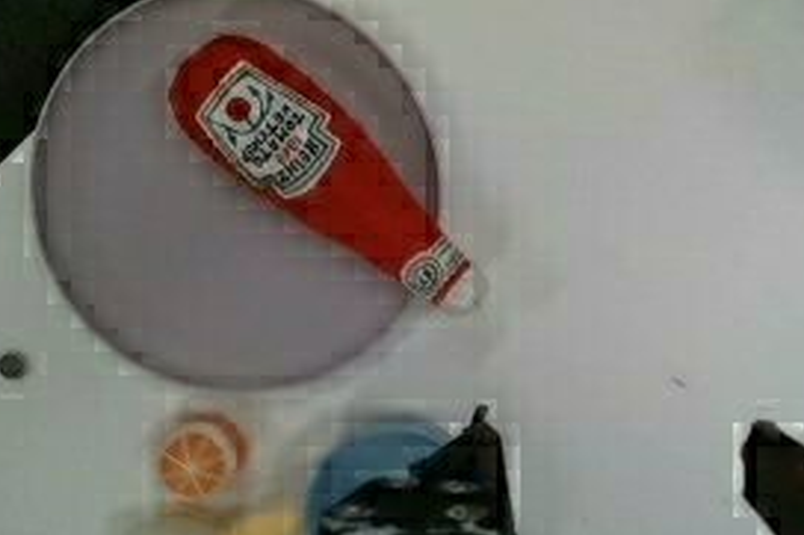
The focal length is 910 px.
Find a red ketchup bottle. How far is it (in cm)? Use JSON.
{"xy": [255, 113], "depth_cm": 49.8}
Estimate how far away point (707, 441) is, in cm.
56.7
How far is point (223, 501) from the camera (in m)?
0.554
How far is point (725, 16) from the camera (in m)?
0.579
